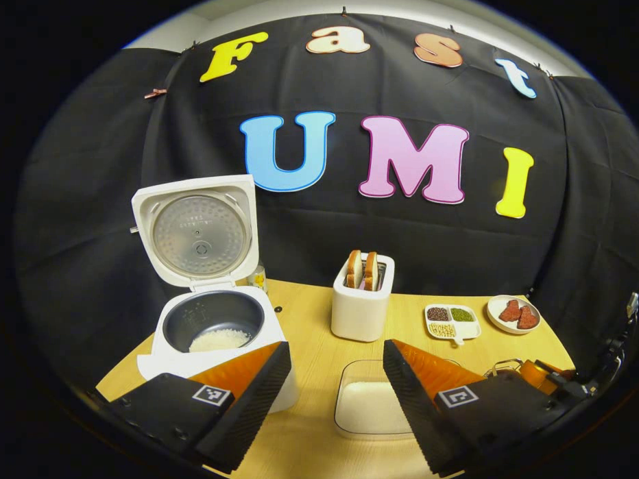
The surface at (301, 166) is less than 1200 mm from camera, true?
(A) No
(B) Yes
B
How far from the camera would you say the surface at (245, 178) is?
(A) 769 mm
(B) 354 mm
(C) 1672 mm
(D) 163 mm
B
Compare the depth of the surface at (171, 231) and the surface at (332, 249). Which is farther?
(A) the surface at (332, 249)
(B) the surface at (171, 231)
A
From the viewpoint of this shot, is the surface at (295, 143) under 800 mm away?
(A) No
(B) Yes
B
i need the depth for the surface at (378, 199)
(A) 922 mm
(B) 633 mm
B
Measure how far the surface at (171, 231) and the surface at (301, 166) are from each other.
(A) 447 mm
(B) 885 mm
A
Is the surface at (283, 368) at less than 200 mm from the camera?
(A) Yes
(B) No
A
